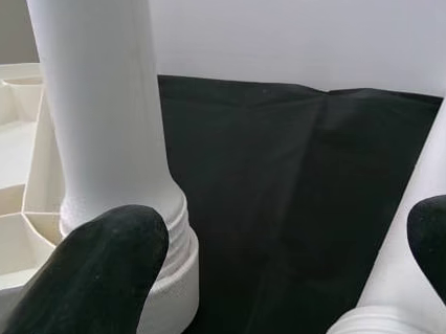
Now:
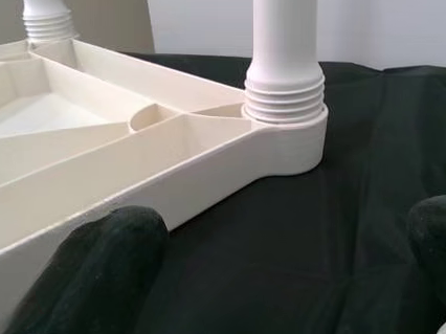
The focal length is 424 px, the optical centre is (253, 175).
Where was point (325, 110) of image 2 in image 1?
moved
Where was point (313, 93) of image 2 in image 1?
moved
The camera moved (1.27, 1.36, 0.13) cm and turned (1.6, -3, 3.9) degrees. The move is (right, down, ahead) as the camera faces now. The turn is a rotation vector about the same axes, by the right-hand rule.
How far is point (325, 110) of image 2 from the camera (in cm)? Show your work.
In image 1: it moved, so can't triangulate
Estimated depth: about 26.3 cm
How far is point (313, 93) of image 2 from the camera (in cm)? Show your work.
In image 1: it moved, so can't triangulate
Estimated depth: about 25.0 cm
